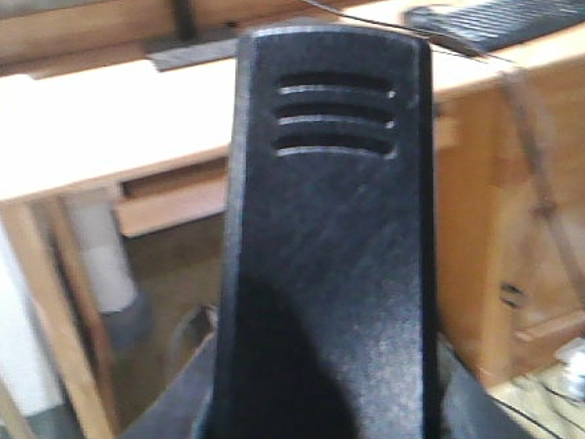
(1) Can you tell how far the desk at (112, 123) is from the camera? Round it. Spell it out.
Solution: ninety centimetres
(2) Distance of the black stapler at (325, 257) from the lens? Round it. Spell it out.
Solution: ten centimetres
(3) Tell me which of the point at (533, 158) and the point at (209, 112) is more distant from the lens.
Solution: the point at (533, 158)
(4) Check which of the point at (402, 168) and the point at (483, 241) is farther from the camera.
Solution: the point at (483, 241)
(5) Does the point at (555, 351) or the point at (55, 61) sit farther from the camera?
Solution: the point at (555, 351)
